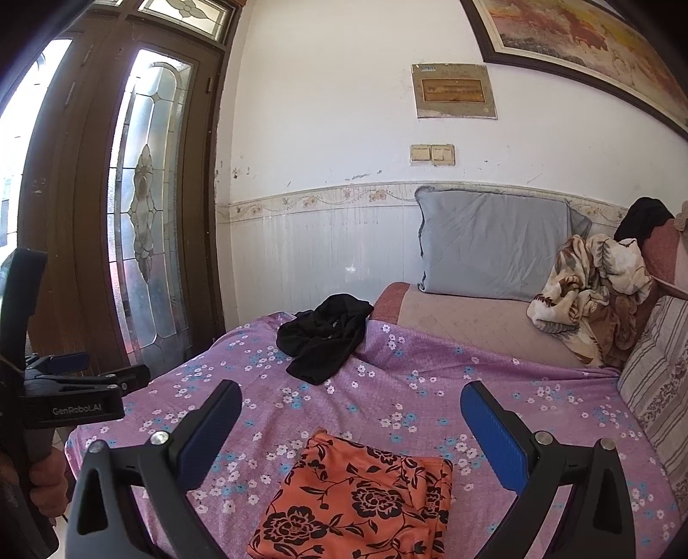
Euclidean distance the bedspread at x=430, y=387 to the orange floral cloth at x=357, y=503: 40.2 cm
the spot at pixel x=191, y=290 / the spot at pixel x=153, y=164 distance: 63.5 cm
farther from viewpoint the bedspread at x=430, y=387 vs the orange floral cloth at x=357, y=503: the bedspread
point-to-point distance the spot at pixel x=413, y=256–the spot at pixel x=471, y=472: 75.7 cm
the spot at pixel x=192, y=342 ↔ the spot at pixel x=231, y=326 distance: 25.9 cm
closer: the spot at pixel x=191, y=290 or the spot at pixel x=271, y=437: the spot at pixel x=271, y=437
farther from lens, the spot at pixel x=192, y=342 or the spot at pixel x=153, y=164: the spot at pixel x=192, y=342
